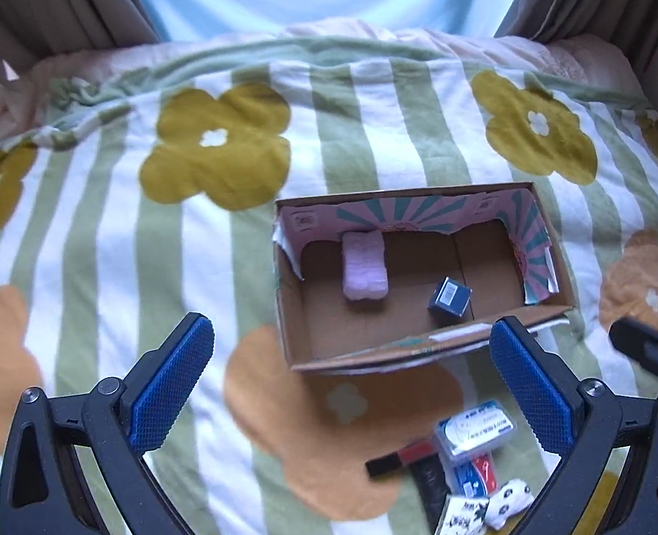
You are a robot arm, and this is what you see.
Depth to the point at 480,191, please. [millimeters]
The depth is 348 mm.
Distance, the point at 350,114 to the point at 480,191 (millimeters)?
That's roughly 260 mm.
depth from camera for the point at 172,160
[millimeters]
Close to 446 mm.
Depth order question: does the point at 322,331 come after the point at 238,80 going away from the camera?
No.
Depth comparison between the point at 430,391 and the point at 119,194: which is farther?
It would be the point at 119,194.
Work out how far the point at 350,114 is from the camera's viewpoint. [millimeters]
About 492 mm.
